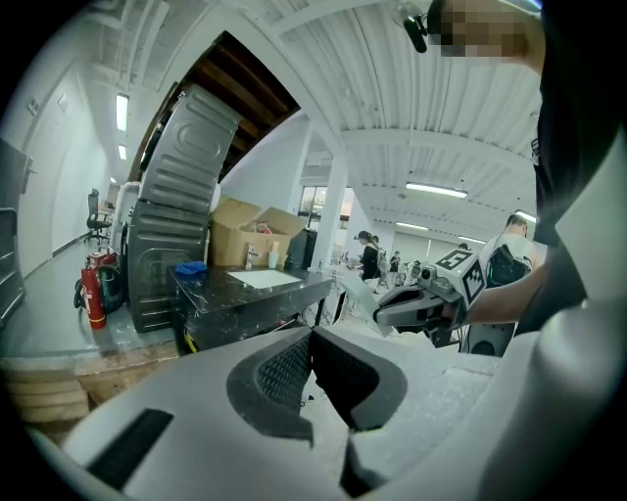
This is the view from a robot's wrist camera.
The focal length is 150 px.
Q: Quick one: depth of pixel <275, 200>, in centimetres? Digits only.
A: 170.0
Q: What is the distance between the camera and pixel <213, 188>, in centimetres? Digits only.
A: 89.6
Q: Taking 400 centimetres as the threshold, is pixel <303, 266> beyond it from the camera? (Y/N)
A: N
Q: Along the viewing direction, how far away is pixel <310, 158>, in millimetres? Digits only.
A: 2971
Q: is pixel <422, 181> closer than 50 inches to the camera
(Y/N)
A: N
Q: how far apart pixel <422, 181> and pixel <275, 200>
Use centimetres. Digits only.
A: 309.2
